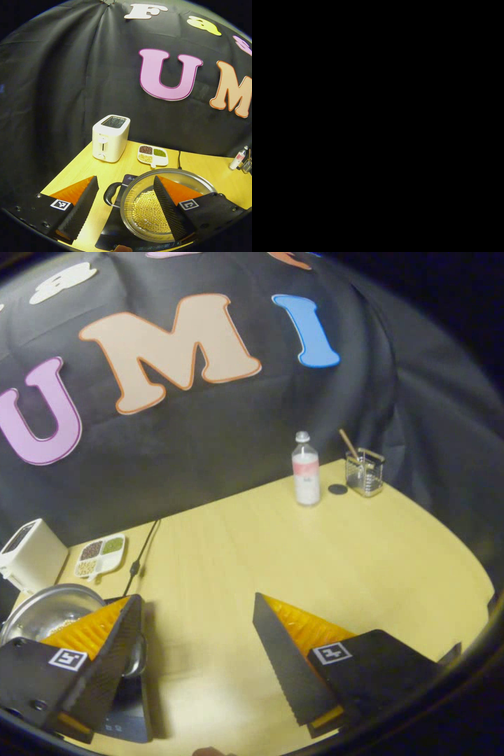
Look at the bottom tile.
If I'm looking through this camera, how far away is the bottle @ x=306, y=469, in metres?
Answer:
0.489
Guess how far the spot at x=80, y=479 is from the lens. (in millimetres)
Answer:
455
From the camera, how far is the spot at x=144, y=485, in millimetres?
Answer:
538
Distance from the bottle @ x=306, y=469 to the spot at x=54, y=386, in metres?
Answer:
0.630
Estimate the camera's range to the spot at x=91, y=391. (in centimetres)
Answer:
35.0
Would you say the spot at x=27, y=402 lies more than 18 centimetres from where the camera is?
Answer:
Yes.
